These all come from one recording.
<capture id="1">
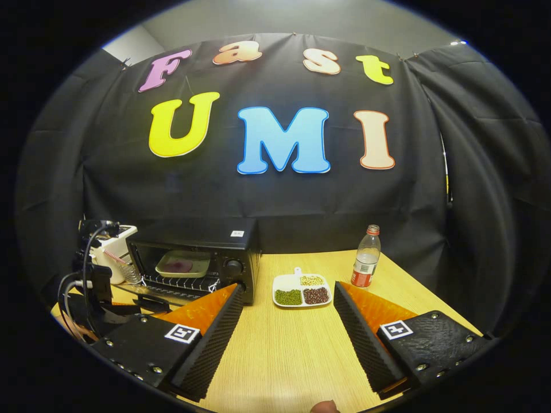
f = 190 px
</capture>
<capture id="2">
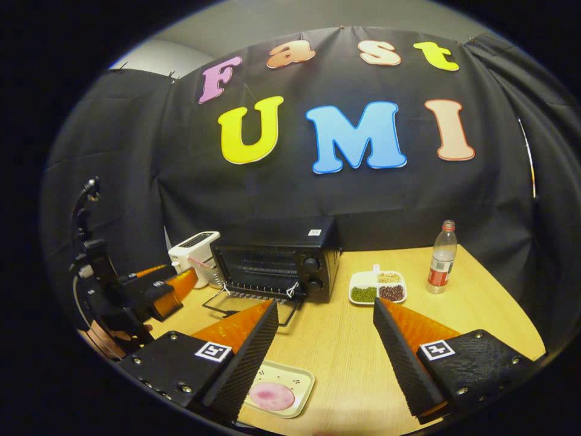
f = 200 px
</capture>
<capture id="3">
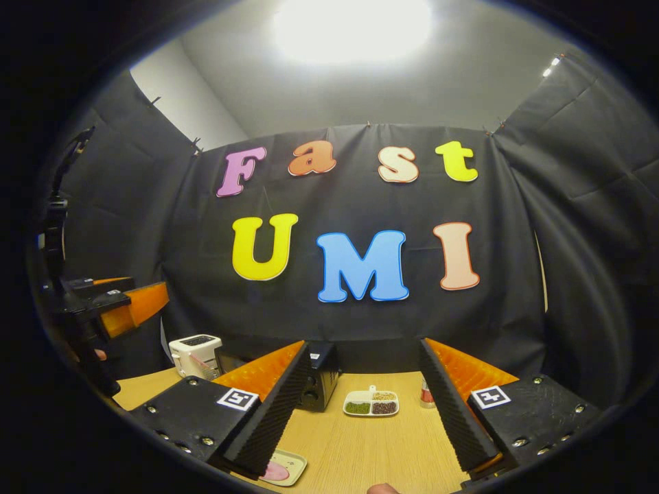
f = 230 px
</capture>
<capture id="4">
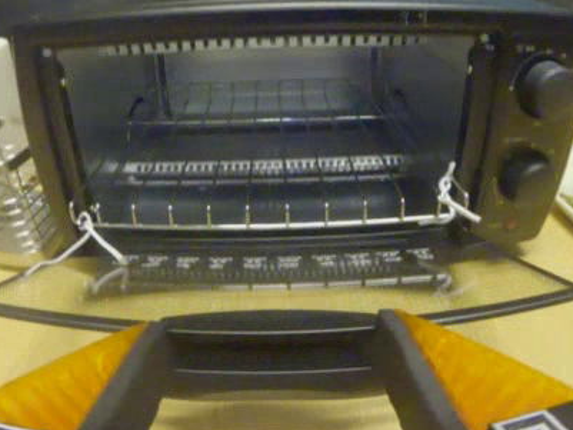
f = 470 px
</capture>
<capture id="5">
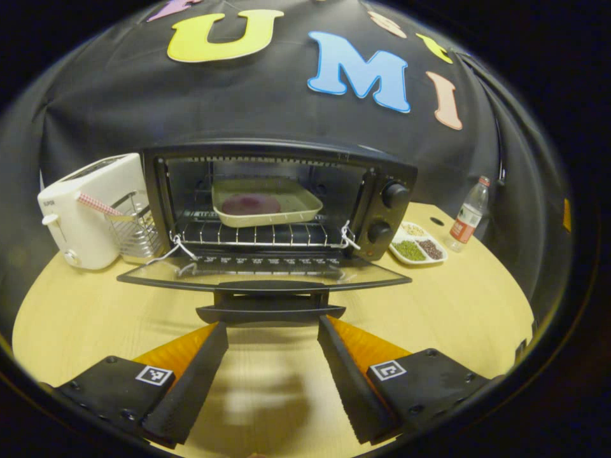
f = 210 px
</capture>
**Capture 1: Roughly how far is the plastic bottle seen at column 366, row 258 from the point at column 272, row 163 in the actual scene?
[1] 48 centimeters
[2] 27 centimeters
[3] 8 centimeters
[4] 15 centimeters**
[1]

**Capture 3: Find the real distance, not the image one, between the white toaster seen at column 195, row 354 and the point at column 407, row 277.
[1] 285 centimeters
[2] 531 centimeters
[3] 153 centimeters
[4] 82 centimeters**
[4]

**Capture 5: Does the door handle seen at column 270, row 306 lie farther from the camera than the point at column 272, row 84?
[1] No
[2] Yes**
[1]

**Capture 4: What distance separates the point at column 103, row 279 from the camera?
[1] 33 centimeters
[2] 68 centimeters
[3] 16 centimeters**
[1]

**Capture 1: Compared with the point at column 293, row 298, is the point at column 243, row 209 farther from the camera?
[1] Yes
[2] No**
[1]

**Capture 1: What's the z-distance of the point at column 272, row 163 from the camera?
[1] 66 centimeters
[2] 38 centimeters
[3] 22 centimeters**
[1]

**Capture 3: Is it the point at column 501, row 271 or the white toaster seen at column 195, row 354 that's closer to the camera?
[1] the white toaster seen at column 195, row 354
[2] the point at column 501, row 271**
[1]

